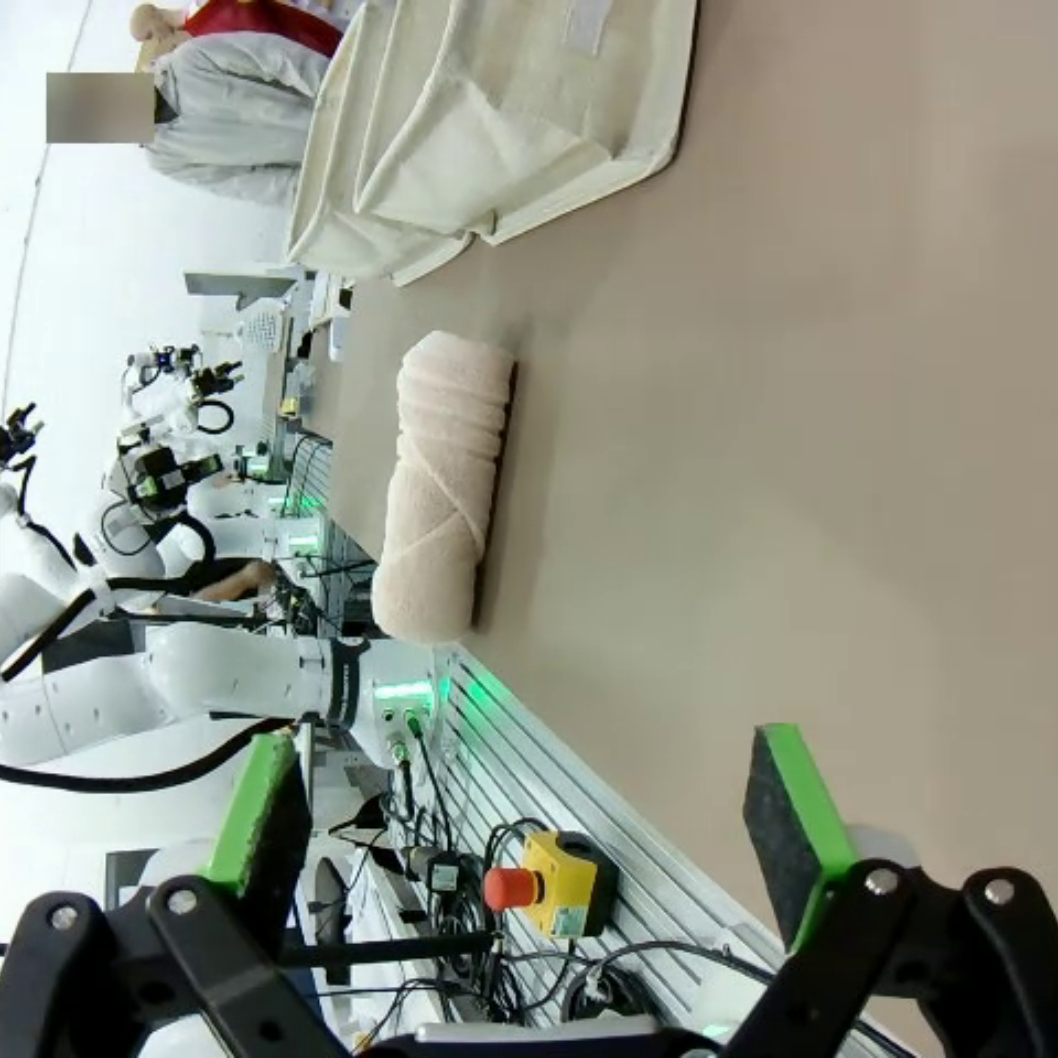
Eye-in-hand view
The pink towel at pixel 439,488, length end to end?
0.211 m

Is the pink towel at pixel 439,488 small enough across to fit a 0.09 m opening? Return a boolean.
true

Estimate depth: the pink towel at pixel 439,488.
0.537 m

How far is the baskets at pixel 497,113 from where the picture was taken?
0.347 m

